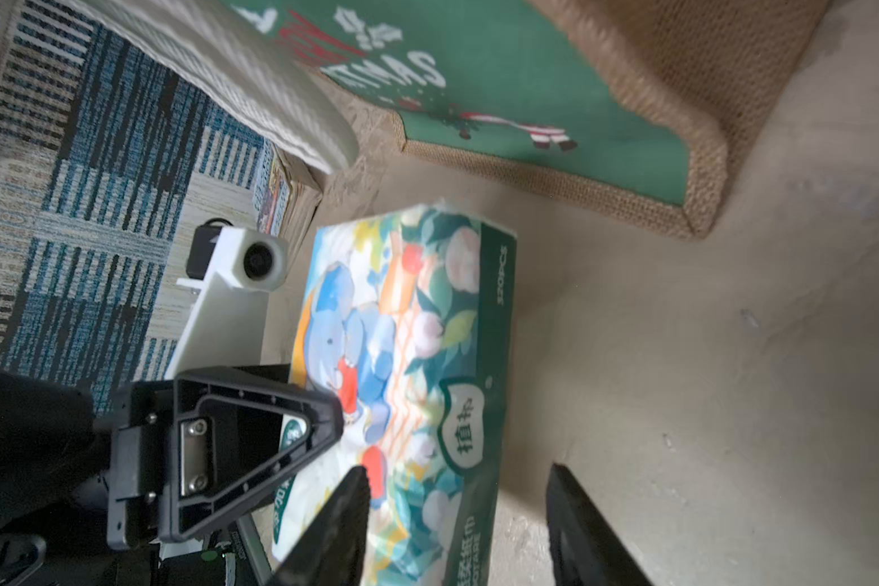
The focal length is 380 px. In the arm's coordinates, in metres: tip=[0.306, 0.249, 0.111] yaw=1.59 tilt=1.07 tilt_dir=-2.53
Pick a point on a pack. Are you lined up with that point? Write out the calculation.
Pack: pixel (409, 350)
Spot straight below the gripper: (624, 466)
Gap right in the image ~ -0.031 m
Gap up in the image ~ 0.037 m
Image right, in the arm's axes = (cos(yaw), sin(yaw)) = (cos(1.59), sin(1.59)) = (-0.019, 1.000)
Image up, in the arm's axes = (-sin(yaw), cos(yaw)) = (-1.000, -0.019)
Move = gap right * image right + gap up * image up = -0.031 * (-0.019, 1.000) + 0.037 * (-1.000, -0.019) = (-0.036, -0.032) m
Target = tip + move = (0.306, 0.249) + (-0.036, -0.032) = (0.270, 0.217) m
Distance to move = sqrt((-0.036)**2 + (-0.032)**2) = 0.048 m
Lined up (within 0.02 m)? 0.048 >= 0.02, so no
